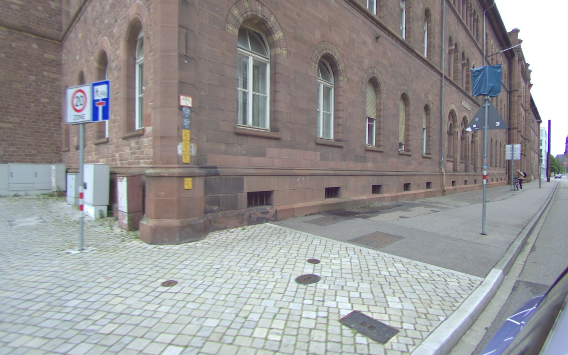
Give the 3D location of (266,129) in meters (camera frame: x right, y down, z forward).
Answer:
(-0.38, -1.15, 7.93)

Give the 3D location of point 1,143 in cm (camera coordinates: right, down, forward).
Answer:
(-1187, -124, 1253)

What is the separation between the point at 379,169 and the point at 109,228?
9.66 metres

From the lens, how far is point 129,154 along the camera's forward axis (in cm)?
769

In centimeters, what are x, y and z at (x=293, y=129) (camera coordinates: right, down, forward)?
(37, -122, 827)

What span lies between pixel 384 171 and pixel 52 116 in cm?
1529

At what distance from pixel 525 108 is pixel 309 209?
187 feet

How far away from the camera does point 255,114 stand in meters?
8.41

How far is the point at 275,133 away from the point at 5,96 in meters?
12.8

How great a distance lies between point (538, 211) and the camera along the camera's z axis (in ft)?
38.1

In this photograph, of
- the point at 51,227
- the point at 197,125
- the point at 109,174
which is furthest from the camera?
the point at 109,174

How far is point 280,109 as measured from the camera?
7.90 m

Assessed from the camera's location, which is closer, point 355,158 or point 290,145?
point 290,145

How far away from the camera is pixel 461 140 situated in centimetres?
2255

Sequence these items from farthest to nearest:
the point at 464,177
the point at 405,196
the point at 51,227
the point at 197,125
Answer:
the point at 464,177 → the point at 405,196 → the point at 51,227 → the point at 197,125

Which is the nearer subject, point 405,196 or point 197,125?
point 197,125

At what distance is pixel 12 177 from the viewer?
1238 centimetres

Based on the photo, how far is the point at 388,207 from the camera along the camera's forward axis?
1067 centimetres

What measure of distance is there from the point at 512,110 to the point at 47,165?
49.4 m

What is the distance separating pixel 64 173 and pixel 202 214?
10077 mm

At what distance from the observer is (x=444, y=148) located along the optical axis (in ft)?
60.7

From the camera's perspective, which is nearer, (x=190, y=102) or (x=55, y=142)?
(x=190, y=102)

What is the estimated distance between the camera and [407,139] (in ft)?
48.1
